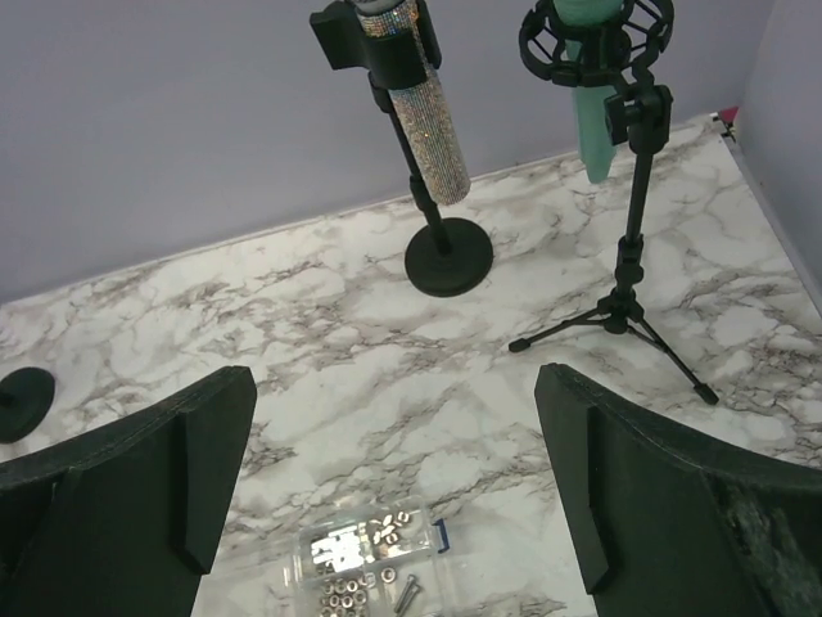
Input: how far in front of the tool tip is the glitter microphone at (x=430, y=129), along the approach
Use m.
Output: Estimated 0.283 m.
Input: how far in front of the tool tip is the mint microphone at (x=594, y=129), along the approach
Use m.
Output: Estimated 0.271 m.
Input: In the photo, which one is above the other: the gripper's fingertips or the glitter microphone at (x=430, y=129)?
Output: In the photo, the glitter microphone at (x=430, y=129) is above the gripper's fingertips.
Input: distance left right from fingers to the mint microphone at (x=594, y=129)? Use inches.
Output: 5.7 in to the right or so.
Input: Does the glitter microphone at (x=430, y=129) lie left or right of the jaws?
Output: I'd say right.
